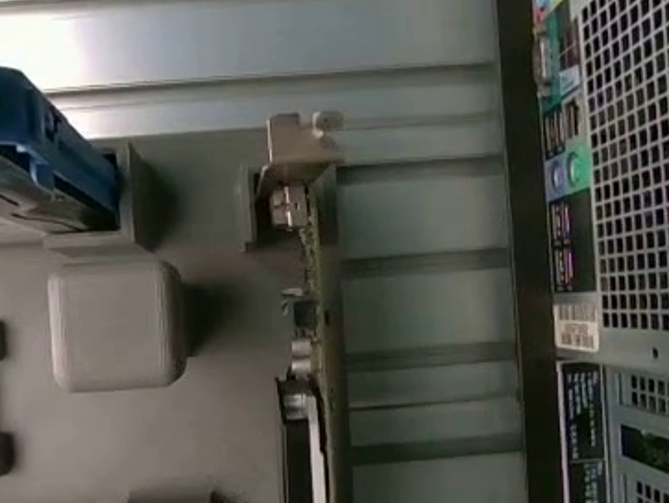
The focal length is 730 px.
Question: Say the depth of the spot at pixel [78, 213]. (Unit: cm) Round it.
Answer: About 23 cm.

Question: How far into the scene is the gpu at [311, 424], counting from the camera in cm? Round it.
Answer: About 22 cm.

Question: How much greater is the camera distance to the spot at pixel [348, 261] than to the spot at pixel [71, 363] in cm? Round it.
Answer: About 15 cm.

Question: What depth does the camera see the spot at pixel [87, 289] at in cm? Round it.
Answer: About 16 cm.

Question: Give me the range from the camera to the spot at pixel [60, 208]. (Unit: cm) Round it.
Answer: About 21 cm.

Question: How distant is the spot at pixel [78, 213] from the gpu at [311, 424] in cm? Round it.
Answer: About 10 cm.

Question: Please tell me the depth of the spot at pixel [58, 476] as seen from the camera. (Unit: cm) Round it.
Answer: About 29 cm.

Question: Straight-line distance, the spot at pixel [87, 289] to the spot at pixel [58, 476] in cm? Round it.
Answer: About 17 cm.

